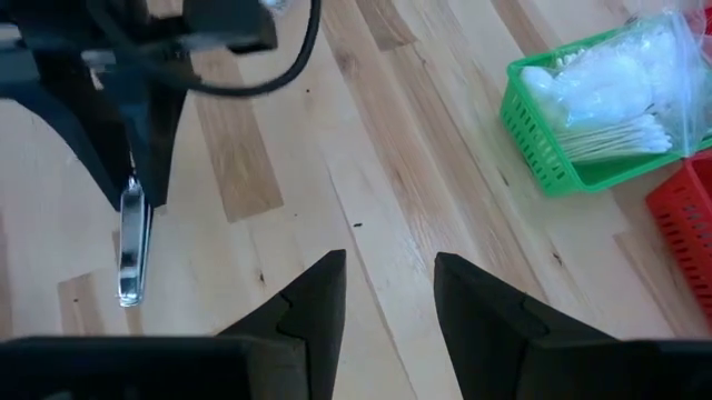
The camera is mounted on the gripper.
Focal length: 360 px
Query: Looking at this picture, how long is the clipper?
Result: about 2.7 inches
